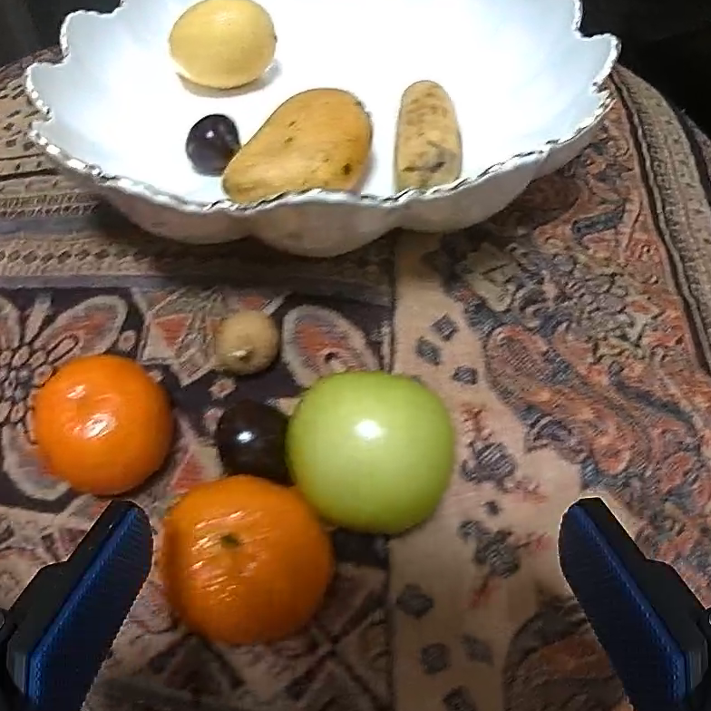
Prompt: Viewing this image upside down (turned, not mirrored), which side of the green apple is the lemon on, left or right?
Response: right

Prompt: If pixel size alone were used to judge real size, would that method underestimate or overestimate the green apple relative to the lemon?
Response: overestimate

Prompt: If a cover slid in from the right edge of the image, would the green apple be hidden before or after the lemon?
Response: before

Prompt: After applying np.flipud to the image, which would appear higher, the green apple or the lemon?
Response: the green apple

Prompt: If pixel rows were numbered from the bottom of the photo upward, which of the lemon or the green apple would sit on a higher-numbered row?
Response: the lemon

Prompt: If the green apple and the lemon were towed in a line straight toward the camera, would the green apple be in front?
Response: yes

